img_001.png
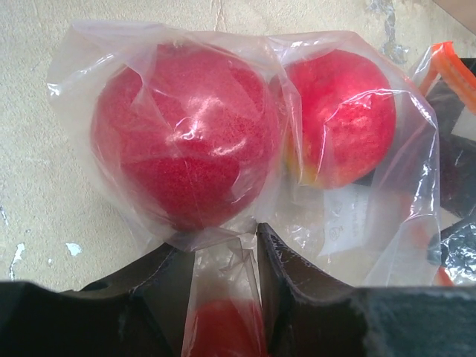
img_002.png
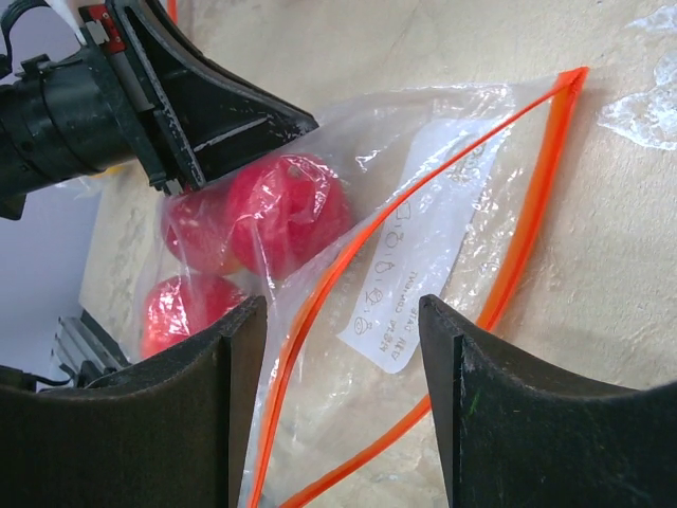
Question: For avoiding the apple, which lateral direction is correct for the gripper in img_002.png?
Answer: right

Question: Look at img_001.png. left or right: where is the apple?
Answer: right

